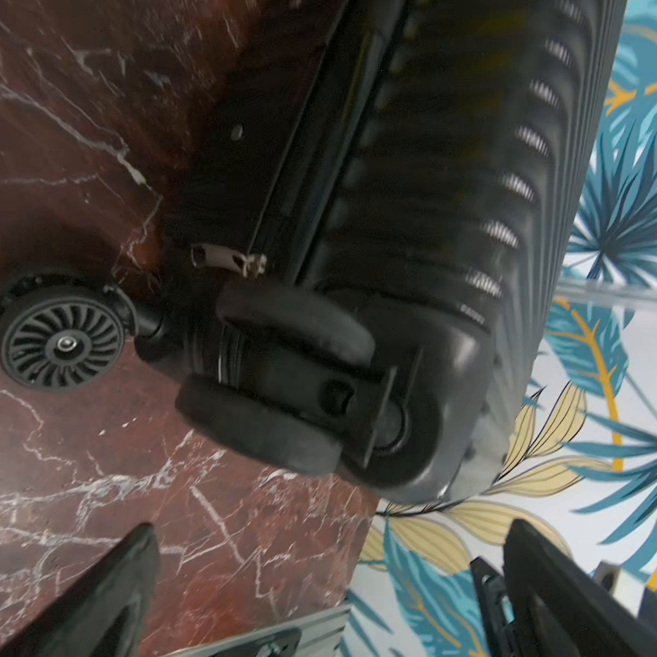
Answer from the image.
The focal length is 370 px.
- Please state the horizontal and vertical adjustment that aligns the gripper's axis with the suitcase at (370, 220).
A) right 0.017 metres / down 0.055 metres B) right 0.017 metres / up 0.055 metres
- B
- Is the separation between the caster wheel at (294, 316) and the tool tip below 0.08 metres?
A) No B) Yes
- B
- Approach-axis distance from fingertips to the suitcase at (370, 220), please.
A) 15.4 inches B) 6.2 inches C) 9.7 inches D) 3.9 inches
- D
